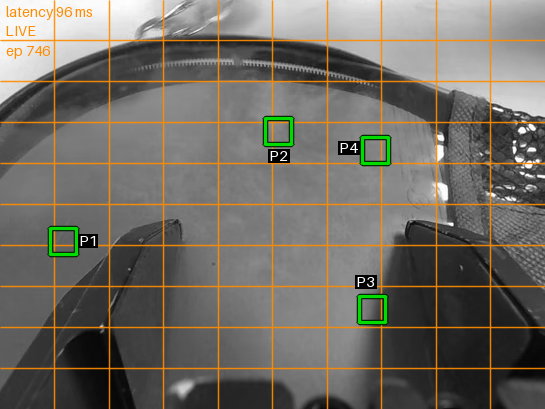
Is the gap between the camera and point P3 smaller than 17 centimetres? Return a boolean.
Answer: true
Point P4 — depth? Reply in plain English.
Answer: 12.4 centimetres, roughly.
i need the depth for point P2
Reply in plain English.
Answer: Roughly 13.0 centimetres.
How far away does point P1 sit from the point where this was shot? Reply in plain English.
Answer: I'd estimate 10.4 centimetres.
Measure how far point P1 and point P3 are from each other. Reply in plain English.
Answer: approx 8.8 centimetres
